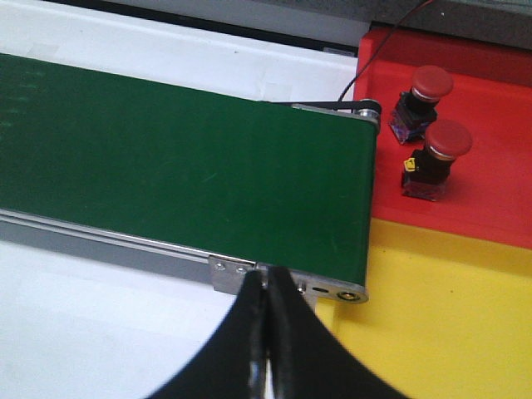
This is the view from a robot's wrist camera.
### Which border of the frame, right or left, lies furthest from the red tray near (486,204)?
Left

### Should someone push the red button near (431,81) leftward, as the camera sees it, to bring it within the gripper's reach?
Yes

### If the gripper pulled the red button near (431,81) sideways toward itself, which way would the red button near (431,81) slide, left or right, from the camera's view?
Left

